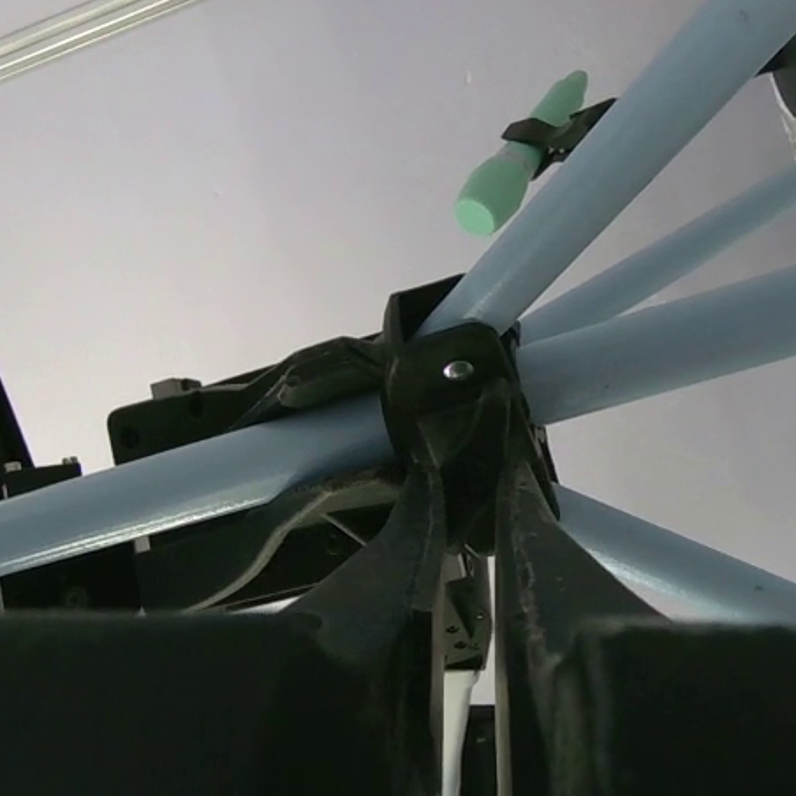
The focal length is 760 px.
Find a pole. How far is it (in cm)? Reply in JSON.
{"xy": [791, 2], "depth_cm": 11.2}
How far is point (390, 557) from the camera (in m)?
0.093
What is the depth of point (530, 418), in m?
0.155
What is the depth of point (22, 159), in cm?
87.4
